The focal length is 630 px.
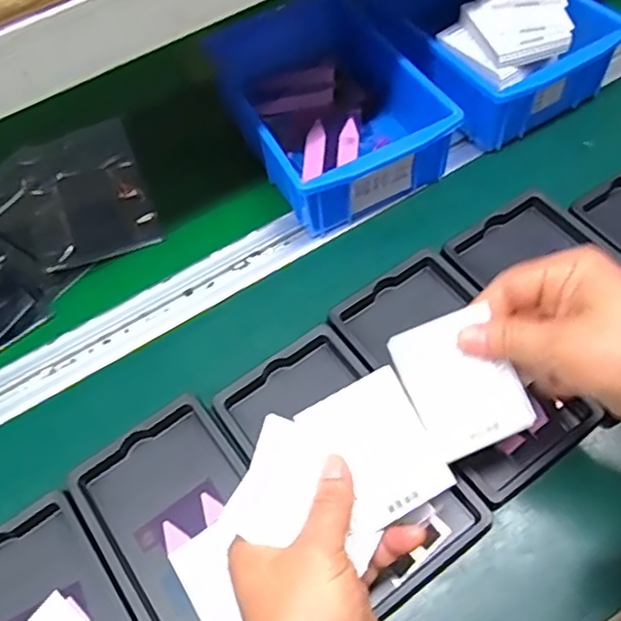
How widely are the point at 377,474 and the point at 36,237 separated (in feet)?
1.106

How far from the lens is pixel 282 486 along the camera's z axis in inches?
11.85

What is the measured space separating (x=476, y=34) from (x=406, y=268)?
18.7 centimetres

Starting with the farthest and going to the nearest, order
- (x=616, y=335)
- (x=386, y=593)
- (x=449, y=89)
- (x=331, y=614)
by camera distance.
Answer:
(x=449, y=89), (x=386, y=593), (x=616, y=335), (x=331, y=614)

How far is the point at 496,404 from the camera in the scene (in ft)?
1.071

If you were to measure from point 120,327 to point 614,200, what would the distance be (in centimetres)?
37.9

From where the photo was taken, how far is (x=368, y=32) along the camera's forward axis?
513 mm

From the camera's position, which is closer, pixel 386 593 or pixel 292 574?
pixel 292 574

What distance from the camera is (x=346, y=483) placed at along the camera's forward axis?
11.77 inches

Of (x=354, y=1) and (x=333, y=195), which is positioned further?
(x=354, y=1)

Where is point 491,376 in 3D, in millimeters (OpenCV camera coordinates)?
(96, 35, 332)

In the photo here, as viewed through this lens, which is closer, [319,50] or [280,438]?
[280,438]

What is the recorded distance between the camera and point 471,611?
1.093 ft

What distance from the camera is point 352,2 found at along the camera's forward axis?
516 millimetres

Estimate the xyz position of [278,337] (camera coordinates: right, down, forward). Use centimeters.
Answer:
(-3.5, 3.1, 70.2)

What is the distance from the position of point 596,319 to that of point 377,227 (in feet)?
1.602

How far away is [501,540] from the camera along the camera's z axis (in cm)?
35.2

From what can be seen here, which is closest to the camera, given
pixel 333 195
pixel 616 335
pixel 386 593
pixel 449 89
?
pixel 616 335

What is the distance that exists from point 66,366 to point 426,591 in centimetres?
28.1

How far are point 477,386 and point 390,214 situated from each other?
17.88 inches

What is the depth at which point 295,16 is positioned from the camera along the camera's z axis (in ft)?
1.740

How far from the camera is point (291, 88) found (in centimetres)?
53.9

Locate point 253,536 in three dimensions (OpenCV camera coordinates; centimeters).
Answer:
(-2.6, 10.5, 29.0)
